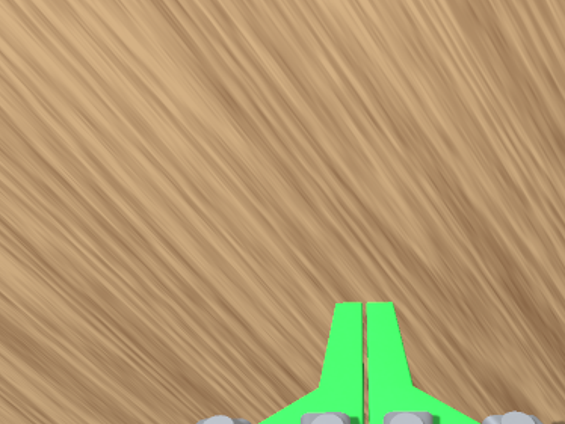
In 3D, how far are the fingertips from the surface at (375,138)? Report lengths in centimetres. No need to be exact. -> 10
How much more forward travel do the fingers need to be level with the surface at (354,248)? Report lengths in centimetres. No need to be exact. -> 10
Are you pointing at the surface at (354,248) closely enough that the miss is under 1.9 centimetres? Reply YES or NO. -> NO
